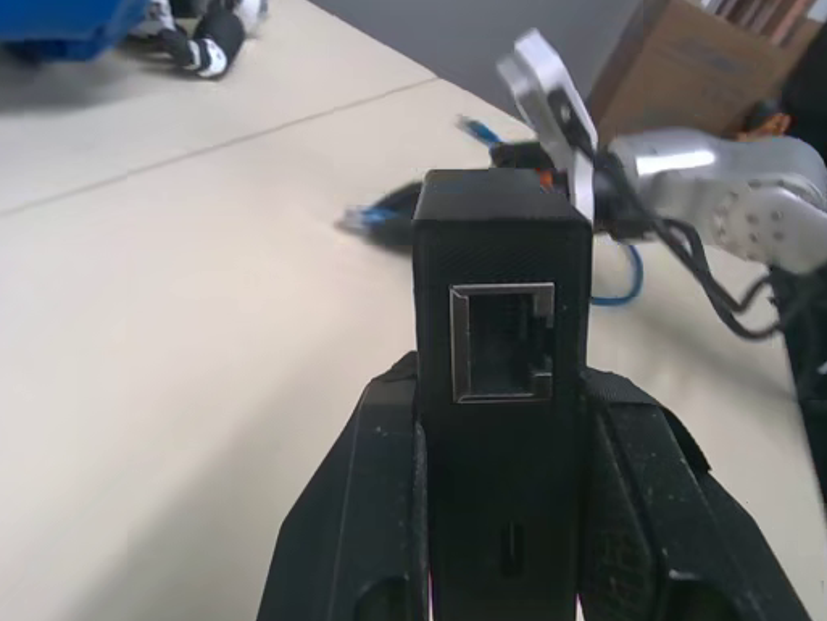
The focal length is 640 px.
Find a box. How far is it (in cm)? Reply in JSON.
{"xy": [498, 420], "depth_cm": 7.5}
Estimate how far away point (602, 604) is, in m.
0.072
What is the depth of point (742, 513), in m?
0.063
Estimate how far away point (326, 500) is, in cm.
6.5
